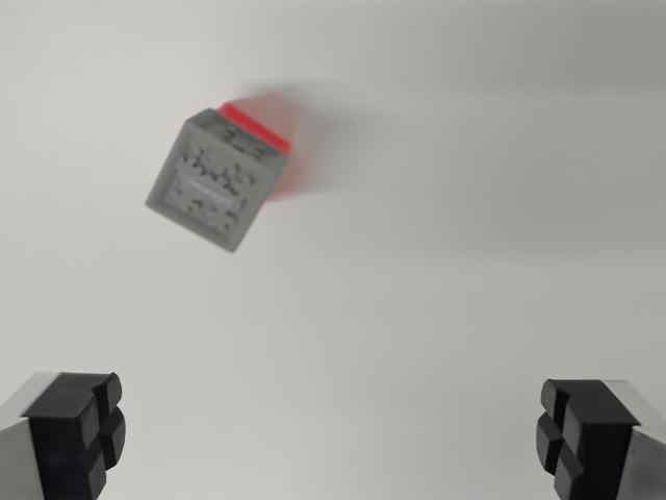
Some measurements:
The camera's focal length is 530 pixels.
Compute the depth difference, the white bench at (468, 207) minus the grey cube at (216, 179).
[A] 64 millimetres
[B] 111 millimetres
B

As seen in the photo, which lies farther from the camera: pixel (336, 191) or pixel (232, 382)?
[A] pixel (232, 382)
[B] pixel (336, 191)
A

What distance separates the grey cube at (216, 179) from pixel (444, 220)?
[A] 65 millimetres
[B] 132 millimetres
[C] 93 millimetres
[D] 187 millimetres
D

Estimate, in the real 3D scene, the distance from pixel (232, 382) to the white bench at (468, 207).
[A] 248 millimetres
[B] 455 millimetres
A

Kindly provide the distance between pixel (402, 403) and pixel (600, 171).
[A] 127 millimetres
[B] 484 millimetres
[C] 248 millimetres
C

